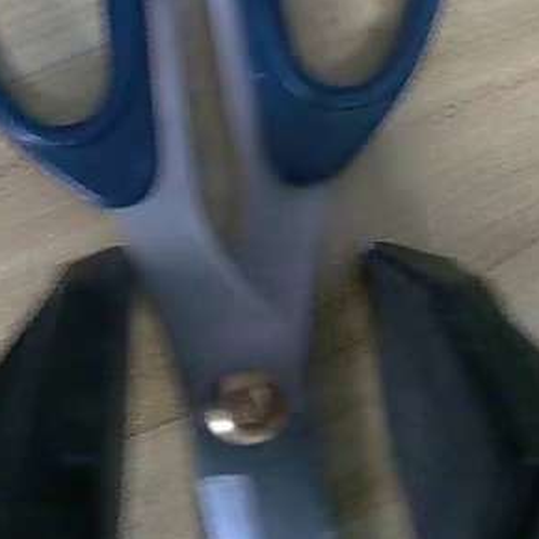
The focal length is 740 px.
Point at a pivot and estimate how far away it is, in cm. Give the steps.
Location: (242, 409)
Edge pixels: (205, 408), (285, 408)
Apparent size = 285 - 205 = 80 px
Real size ~ 1.1 cm
Distance = focal length * real size / apparent size = 740 * 1.1 / 80 = 10.2 cm
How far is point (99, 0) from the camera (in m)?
0.11
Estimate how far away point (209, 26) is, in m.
0.11
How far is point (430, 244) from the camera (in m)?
0.11
